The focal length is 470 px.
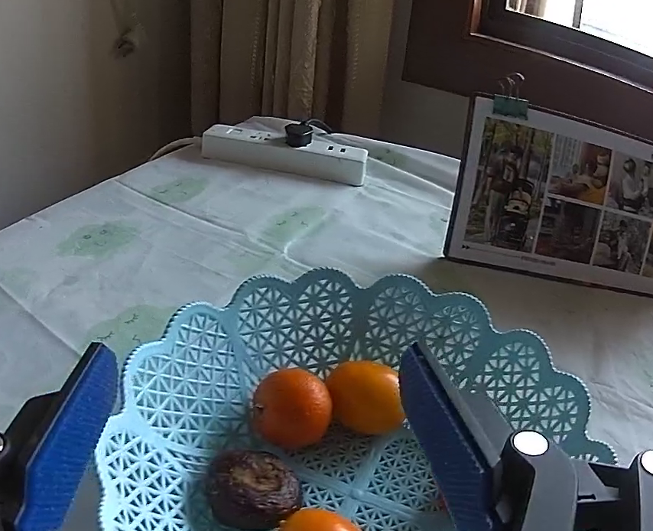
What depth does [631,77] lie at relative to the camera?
2.330ft

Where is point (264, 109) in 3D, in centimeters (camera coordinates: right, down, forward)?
(-10.6, -27.9, 80.5)

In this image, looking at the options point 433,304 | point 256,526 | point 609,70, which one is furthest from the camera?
point 609,70

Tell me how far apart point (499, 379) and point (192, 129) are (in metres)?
0.759

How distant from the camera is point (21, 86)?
0.545m

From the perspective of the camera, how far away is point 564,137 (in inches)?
14.49

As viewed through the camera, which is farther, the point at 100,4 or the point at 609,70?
the point at 609,70

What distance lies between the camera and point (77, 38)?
59.6 cm

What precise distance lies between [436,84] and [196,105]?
45.3 centimetres

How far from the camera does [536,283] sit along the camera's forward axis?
0.392m

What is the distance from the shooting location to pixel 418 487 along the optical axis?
21.1cm

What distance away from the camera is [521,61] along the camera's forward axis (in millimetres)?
724

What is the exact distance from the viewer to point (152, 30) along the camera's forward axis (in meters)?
0.717

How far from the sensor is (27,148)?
1.944 feet

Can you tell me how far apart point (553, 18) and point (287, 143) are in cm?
75.3

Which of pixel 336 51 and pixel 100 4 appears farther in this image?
pixel 336 51

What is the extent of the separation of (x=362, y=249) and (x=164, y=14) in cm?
62.9

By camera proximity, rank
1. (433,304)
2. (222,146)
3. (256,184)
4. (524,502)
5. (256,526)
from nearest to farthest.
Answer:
(524,502) → (256,526) → (433,304) → (256,184) → (222,146)

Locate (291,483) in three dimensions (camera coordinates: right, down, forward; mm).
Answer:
(-12, 93, 185)

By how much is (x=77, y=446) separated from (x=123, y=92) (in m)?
0.783

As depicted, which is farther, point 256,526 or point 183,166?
point 183,166

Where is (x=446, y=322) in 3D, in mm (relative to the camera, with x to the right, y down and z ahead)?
(68, 32, 258)
